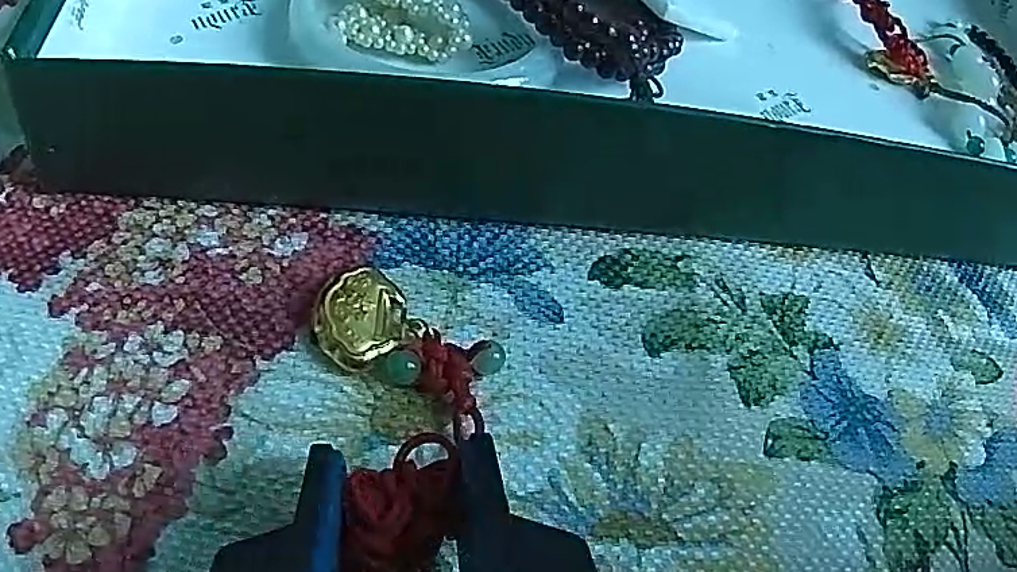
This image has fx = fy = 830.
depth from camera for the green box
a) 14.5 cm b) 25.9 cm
a
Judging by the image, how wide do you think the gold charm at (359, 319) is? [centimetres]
1.8 cm
